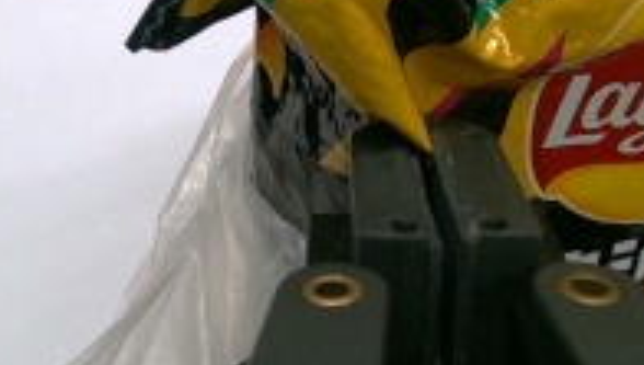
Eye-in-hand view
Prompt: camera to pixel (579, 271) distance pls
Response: 0.074 meters

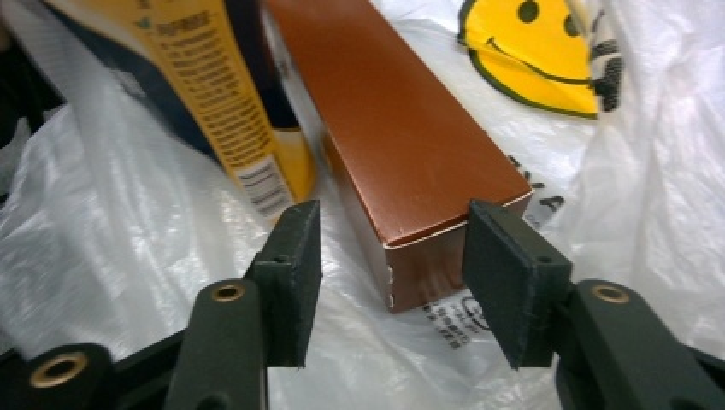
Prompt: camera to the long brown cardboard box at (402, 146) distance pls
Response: 0.109 meters

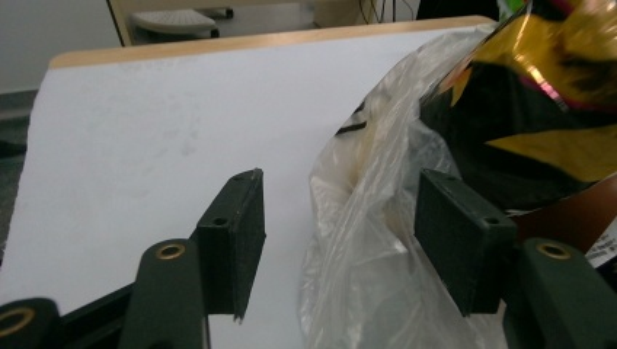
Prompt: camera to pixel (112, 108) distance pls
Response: 0.306 meters

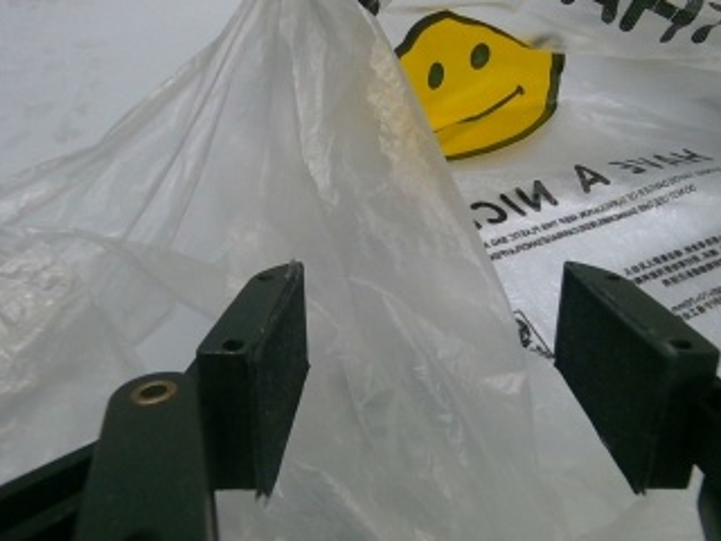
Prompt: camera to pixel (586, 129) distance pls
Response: 0.243 meters

